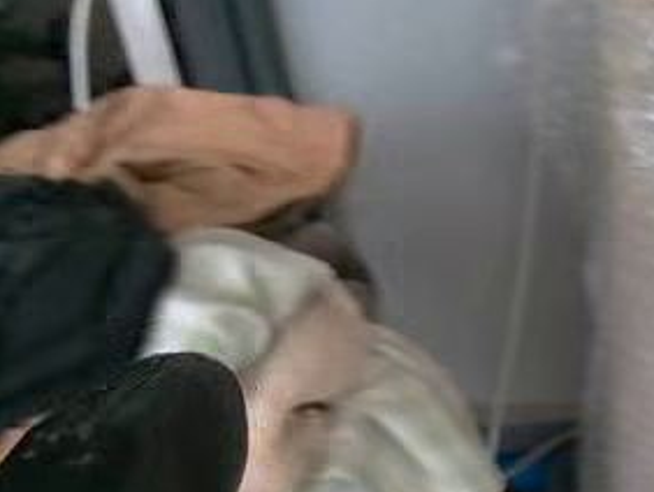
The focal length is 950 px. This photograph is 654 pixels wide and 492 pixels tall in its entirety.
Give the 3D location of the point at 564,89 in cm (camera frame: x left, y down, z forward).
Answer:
(-9.7, -6.4, 38.3)

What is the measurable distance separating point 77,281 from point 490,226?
2.099 feet

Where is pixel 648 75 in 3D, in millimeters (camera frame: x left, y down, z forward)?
(-120, -64, 349)

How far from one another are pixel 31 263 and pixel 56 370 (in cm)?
3.9

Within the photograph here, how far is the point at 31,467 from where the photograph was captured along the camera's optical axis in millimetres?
75

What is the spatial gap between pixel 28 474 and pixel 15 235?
0.311 meters

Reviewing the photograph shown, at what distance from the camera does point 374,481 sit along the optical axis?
37.0 cm

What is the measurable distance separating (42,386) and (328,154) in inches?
9.26

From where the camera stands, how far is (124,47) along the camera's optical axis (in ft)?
3.032

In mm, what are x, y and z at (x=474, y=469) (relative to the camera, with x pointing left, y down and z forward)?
(-62, 94, 388)

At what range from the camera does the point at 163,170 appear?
52.8 cm

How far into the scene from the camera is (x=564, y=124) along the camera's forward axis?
39.6 centimetres

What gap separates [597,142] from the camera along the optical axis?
38.5 centimetres

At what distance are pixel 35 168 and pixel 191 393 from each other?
46.6cm

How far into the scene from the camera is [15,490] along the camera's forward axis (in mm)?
72

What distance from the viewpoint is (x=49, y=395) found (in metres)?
0.351

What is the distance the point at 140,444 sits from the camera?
79mm
